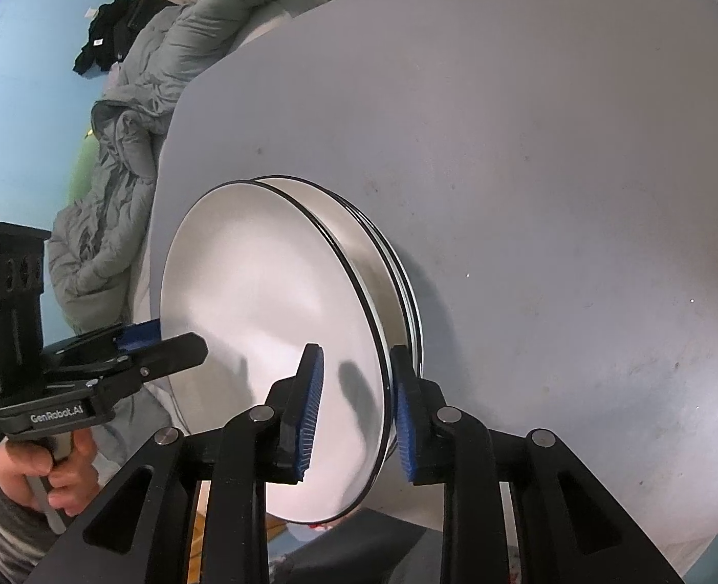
- Depth comparison between the point at (180, 45) and the point at (378, 154): which is farther?
= point at (180, 45)
- Verify: the point at (178, 180) has smaller depth from the camera than the point at (123, 373). Reply YES or NO.
= NO.
- Looking at this photo, what's the depth of the point at (550, 207)? (Unit: meters) Number only.
= 0.119
- Please determine how far apart the point at (358, 354) and the point at (123, 373) are. (Unit: meters) Number only.
= 0.115
- Find the distance between the point at (358, 354) and the camera. (Unit: meters) Number only.
= 0.135
- So how far away from us is the point at (597, 321) in this picture? (Unit: meters) Number only.
= 0.110
